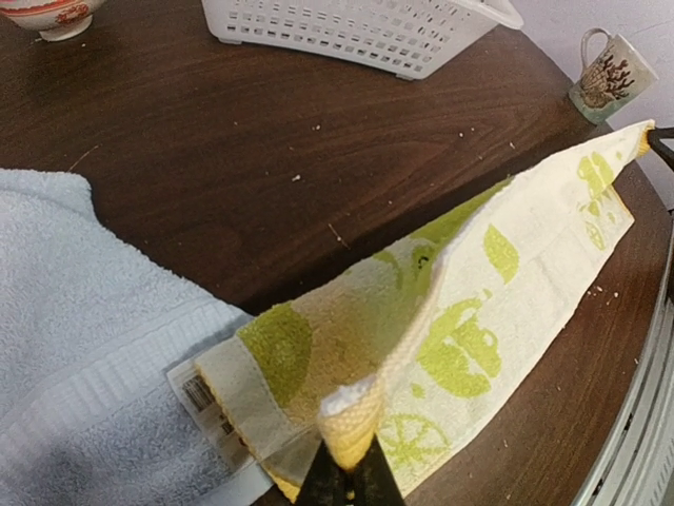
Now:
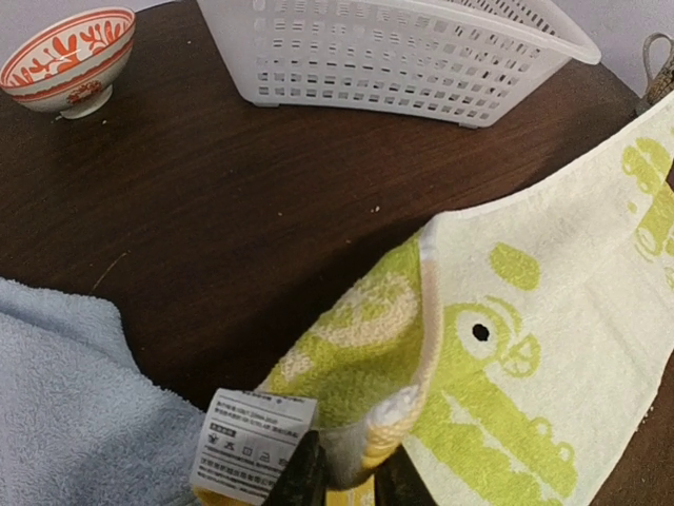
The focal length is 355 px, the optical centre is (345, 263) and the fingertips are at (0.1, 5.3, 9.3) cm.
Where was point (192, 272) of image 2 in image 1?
[157, 161]
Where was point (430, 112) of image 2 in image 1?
[371, 60]
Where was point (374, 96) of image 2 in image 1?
[324, 41]
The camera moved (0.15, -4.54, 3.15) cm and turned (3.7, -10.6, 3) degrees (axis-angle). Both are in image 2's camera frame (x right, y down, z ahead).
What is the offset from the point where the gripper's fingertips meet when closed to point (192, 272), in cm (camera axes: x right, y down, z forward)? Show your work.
In image 1: (157, 161)
Lens distortion: too large to triangulate
Depth by eye ~ 16.6 cm
Right of the camera ~ -7.6 cm
Down from the camera ~ 0.4 cm
From the fingertips = (right, down, depth) - fingertips = (-7.6, 0.4, 16.6) - (0.1, 5.3, 9.3) = (-7.7, -4.9, 7.3) cm
Between the fingers? no
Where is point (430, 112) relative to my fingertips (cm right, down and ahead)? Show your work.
In image 1: (371, 60)
Lens distortion: too large to triangulate
Depth by eye ~ 23.1 cm
Right of the camera ~ 6.0 cm
Down from the camera ~ -10.7 cm
From the fingertips = (right, down, depth) - fingertips = (6.0, -10.7, 23.1) - (0.1, 5.3, 9.3) = (5.9, -16.0, 13.8) cm
Between the fingers? no
